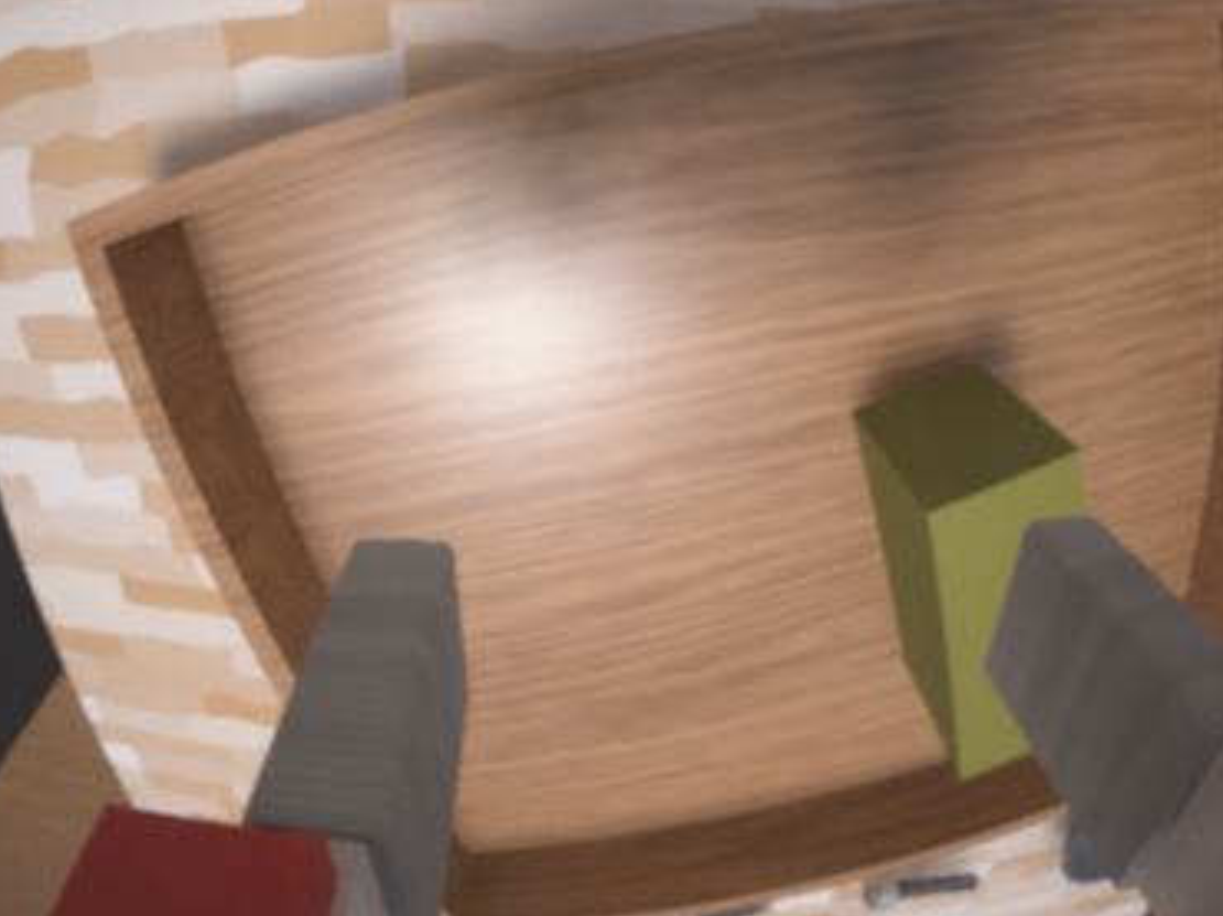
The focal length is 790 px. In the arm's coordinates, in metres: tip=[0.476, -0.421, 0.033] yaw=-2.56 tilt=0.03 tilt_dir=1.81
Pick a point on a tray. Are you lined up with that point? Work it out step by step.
Tray: at (709, 381)
Where the gripper would land: (666, 346)
Gap right in the picture ≈ 0.009 m
Gap up in the picture ≈ -0.007 m
Picture right, in the arm's axes = (cos(yaw), sin(yaw)) = (cos(-2.56), sin(-2.56)) = (-0.836, -0.549)
Picture up, in the arm's axes = (-sin(yaw), cos(yaw)) = (0.549, -0.836)
Move = gap right · picture right + gap up · picture up = 0.009 · (-0.836, -0.549) + (-0.007) · (0.549, -0.836) = (-0.011, 0.001) m
Target = tip + move = (0.476, -0.421) + (-0.011, 0.001) = (0.465, -0.420) m
Distance to move = √((-0.011)² + 0.001²) = 0.011 m
Lined up (within 0.02 m)? 0.011 < 0.02, so yes
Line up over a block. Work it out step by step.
Block: at (963, 534)
Where the gripper would land: (666, 346)
Gap right in the picture ≈ 0.049 m
Gap up in the picture ≈ -0.019 m
Picture right, in the arm's axes = (cos(yaw), sin(yaw)) = (cos(-2.56), sin(-2.56)) = (-0.836, -0.549)
Picture up, in the arm's axes = (-sin(yaw), cos(yaw)) = (0.549, -0.836)
Move = gap right · picture right + gap up · picture up = 0.049 · (-0.836, -0.549) + (-0.019) · (0.549, -0.836) = (-0.051, -0.011) m
Target = tip + move = (0.476, -0.421) + (-0.051, -0.011) = (0.425, -0.432) m
Distance to move = √((-0.051)² + (-0.011)²) = 0.052 m
Already lined up (within 0.02 m)? 0.052 ≥ 0.02, so no
